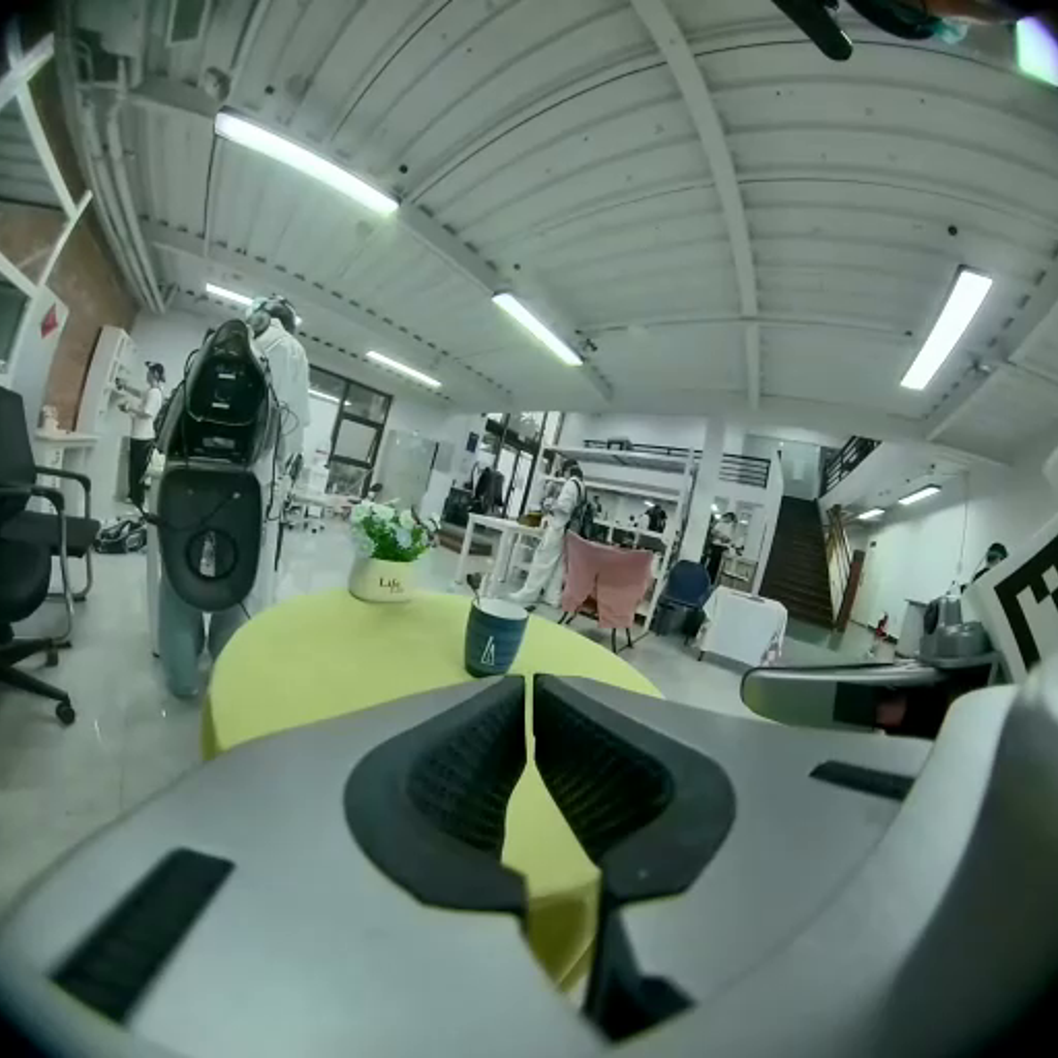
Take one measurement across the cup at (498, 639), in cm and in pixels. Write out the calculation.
True size ≈ 7.5 cm
Opposite edges: (465, 633), (521, 644)
Size in pixels = sqrt((521 - 465)^2 + (644 - 633)^2) = 57 px
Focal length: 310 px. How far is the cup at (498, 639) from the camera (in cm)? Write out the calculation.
Depth = focal length * true size / size in pixels = 310 * 7.5 / 57 = 40.8 cm
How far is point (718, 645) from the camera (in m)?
2.46
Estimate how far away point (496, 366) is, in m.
4.44
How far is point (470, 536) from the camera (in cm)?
331.5
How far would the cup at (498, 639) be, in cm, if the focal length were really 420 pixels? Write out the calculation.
Depth = focal length * true size / size in pixels = 420 * 7.5 / 57 = 55.3 cm
